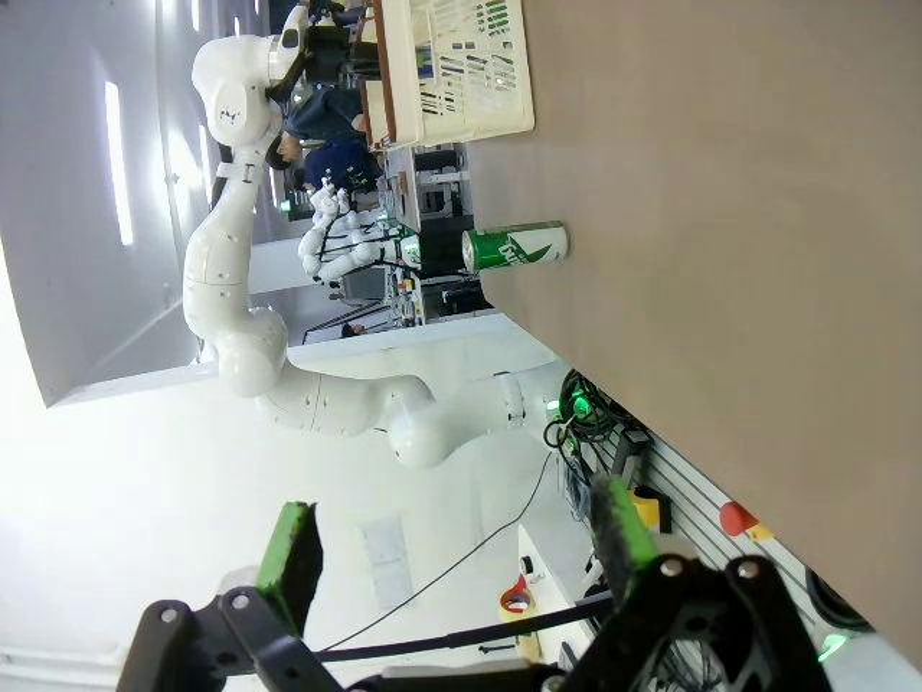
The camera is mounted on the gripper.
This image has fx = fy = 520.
### Looking at the can @ column 529, row 244, how wide is it?
~4.8 centimetres

### Okay, and how long is the can @ column 529, row 244?
~13.7 centimetres

### How far from the camera would you say the can @ column 529, row 244 is?
~64.2 centimetres

